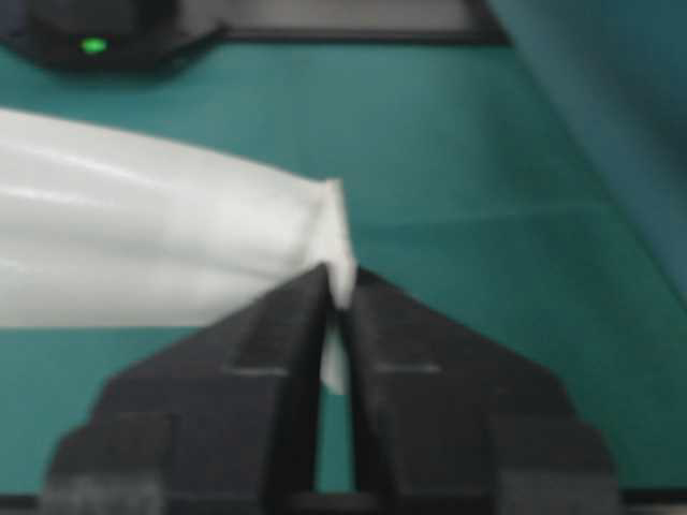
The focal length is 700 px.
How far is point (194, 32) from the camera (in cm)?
54.4
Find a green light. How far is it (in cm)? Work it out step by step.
Position in the image: (94, 46)
Edges: (79, 46), (107, 46)
Size in the image = 107 − 79 = 28 px
Real size ≈ 2.0 cm
Distance = focal length × real size / size in the image = 700 × 2.0 / 28 = 50.0 cm
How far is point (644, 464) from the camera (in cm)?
33.6
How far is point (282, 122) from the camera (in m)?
0.51
